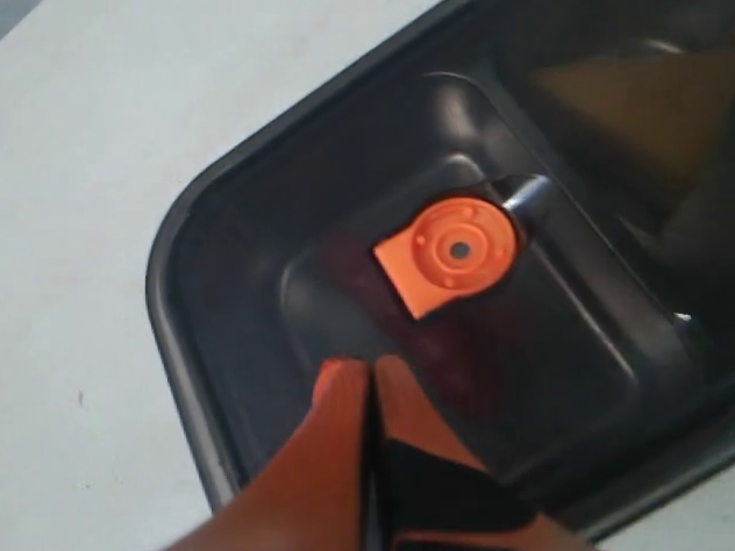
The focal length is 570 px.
**Question:** Could you estimate how far point x=434, y=462 is from the camera?
**Answer:** About 79 mm.

**Question:** Tell me how far into the scene point x=326, y=451 sits, measured from the camera.
**Answer:** About 82 mm.

**Question:** distance from camera to point x=465, y=486?
**Answer:** About 73 mm.

**Question:** Tell me by how much point x=59, y=155 is farther from the camera than point x=297, y=281.
**Answer:** About 71 mm.

**Question:** Range to point x=516, y=349?
**Answer:** About 213 mm.

**Question:** Find the depth of point x=291, y=309.
**Answer:** About 242 mm.

**Question:** What distance is there between point x=326, y=451 and point x=465, y=486?
**Answer:** About 20 mm.

